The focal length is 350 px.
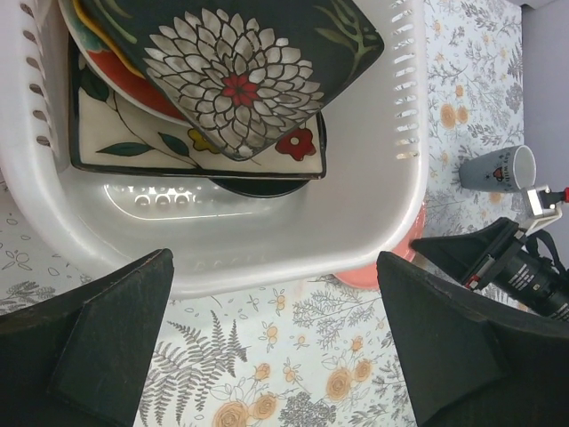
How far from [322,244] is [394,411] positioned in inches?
13.73

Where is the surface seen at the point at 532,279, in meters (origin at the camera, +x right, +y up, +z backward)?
(0.307, -0.075, -0.413)

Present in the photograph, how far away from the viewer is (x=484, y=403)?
0.074 m

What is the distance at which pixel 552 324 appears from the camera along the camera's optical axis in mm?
74

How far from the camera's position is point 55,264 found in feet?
0.929

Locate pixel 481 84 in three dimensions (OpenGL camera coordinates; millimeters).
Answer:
(353, 230, -598)

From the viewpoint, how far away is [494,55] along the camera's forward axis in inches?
24.39

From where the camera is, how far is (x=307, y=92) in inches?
10.88

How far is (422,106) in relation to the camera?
0.288 metres

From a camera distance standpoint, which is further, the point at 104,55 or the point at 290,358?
the point at 290,358

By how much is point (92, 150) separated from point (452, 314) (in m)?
0.250

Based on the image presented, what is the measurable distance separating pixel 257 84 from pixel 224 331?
0.240 metres

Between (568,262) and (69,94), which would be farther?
(568,262)

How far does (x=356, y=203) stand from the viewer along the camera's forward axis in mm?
316

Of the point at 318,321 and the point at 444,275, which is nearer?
the point at 318,321

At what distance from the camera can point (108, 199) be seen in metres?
0.300

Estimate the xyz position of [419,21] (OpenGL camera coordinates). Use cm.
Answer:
(11.8, 16.2, -28.7)

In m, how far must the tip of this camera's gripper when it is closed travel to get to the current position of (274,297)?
0.249

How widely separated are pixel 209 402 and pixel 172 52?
322 millimetres

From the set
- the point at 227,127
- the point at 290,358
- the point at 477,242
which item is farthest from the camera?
the point at 477,242

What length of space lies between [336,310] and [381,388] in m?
0.144

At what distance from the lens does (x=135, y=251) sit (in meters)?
0.303

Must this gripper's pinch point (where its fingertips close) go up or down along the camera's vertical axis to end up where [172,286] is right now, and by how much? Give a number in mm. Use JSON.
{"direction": "down", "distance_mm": 20}

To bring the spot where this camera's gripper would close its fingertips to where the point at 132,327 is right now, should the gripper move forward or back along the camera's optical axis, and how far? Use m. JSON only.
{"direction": "back", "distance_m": 0.041}

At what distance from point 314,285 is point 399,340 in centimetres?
29.4

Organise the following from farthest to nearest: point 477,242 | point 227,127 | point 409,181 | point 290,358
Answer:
1. point 477,242
2. point 290,358
3. point 409,181
4. point 227,127

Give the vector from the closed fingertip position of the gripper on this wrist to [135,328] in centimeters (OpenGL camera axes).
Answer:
(-4.4, -1.8, 3.8)
